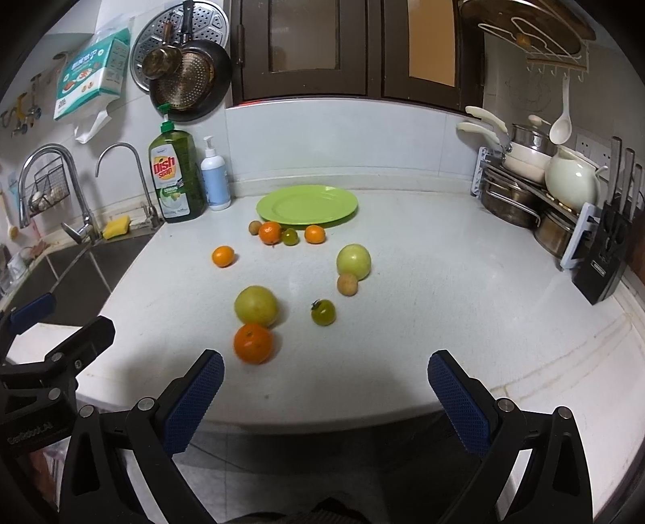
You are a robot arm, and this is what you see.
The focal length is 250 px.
Query: Measuring in pixels up from the bottom edge of the photo, is the brown round fruit at [348, 282] at a lesser height than the white-blue pump bottle at [213, 166]? Format: JSON
Result: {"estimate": "yes"}
Query: To line the green tomato at [323, 312] up horizontally with the white-blue pump bottle at [213, 166] in the image, which way should it not slide, left or right? Format: JSON
Result: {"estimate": "right"}
Query: In the horizontal range covered by the green dish-soap bottle at [175, 171] and the brown round fruit at [348, 282], is the green dish-soap bottle at [175, 171] at the right or left end? Format: JSON
Result: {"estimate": "left"}
Query: To push the brown round fruit at [348, 282] toward the white-blue pump bottle at [213, 166], which side of the brown round fruit at [348, 282] does my hand go on, right or left, from the camera's view? Format: JSON
Result: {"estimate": "right"}
Query: Laying a cloth over one half of the frame, left or right, which half leaves the green dish-soap bottle at [175, 171] uncovered? Format: JSON
Result: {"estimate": "right"}
